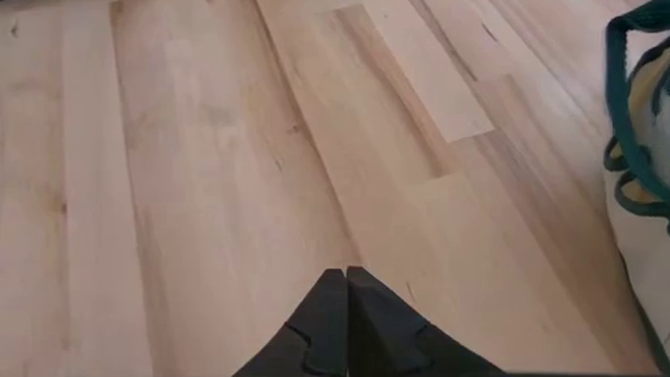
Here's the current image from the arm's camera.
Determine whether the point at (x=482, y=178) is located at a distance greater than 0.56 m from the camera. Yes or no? No.
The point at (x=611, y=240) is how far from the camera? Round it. 0.30 m, roughly.
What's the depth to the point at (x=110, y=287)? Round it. I'd estimate 0.27 m.
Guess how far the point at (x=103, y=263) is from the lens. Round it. About 0.28 m.
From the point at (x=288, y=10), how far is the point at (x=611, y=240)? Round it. 0.33 m
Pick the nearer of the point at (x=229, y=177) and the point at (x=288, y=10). Should be the point at (x=229, y=177).
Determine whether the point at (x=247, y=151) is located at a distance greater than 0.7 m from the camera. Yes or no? No.
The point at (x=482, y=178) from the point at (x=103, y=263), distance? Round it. They're about 0.27 m apart.
